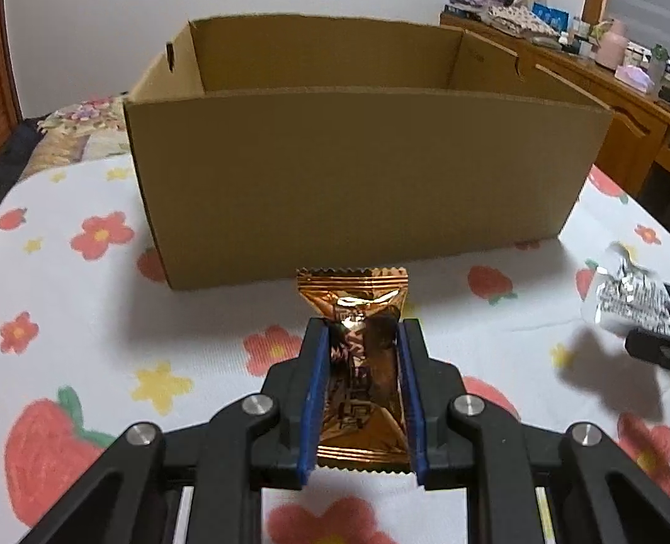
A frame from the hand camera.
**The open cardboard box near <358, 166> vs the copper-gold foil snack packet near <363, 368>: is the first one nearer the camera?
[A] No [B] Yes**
[A]

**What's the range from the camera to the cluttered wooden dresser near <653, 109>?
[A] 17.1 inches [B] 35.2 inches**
[B]

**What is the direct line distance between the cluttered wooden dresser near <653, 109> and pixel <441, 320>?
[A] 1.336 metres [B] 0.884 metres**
[A]

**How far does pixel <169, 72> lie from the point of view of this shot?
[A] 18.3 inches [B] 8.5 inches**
[B]

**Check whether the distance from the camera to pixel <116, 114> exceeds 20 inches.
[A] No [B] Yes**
[B]

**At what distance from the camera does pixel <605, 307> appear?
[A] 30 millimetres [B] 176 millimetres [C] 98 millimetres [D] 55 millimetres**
[B]

